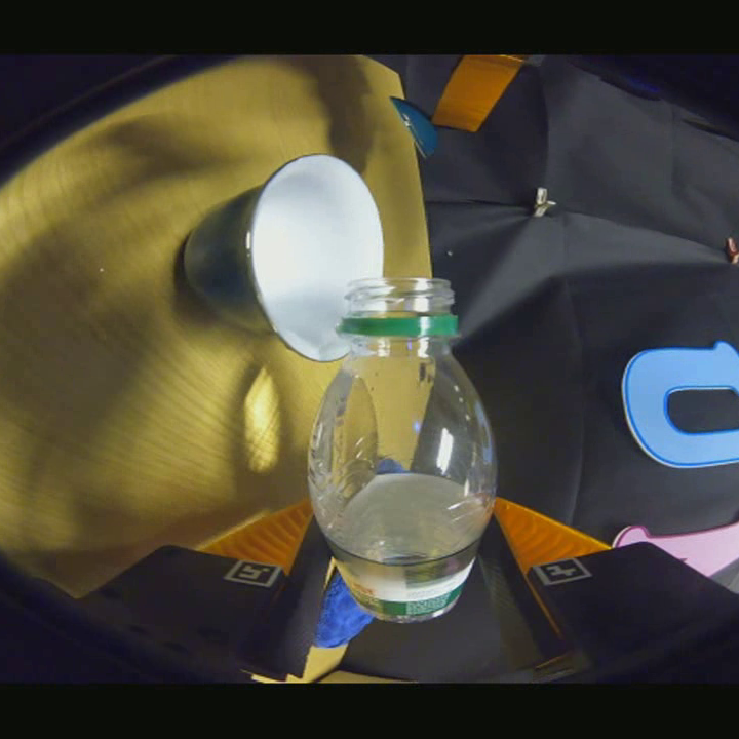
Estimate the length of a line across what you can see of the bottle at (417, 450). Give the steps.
Physical size ≈ 5.8 cm
Opposite edges: (309, 450), (494, 450)
Size in pixels = 494 - 309 = 185 px
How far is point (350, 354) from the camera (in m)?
0.099
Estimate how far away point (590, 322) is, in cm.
50.9
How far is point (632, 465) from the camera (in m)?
0.469
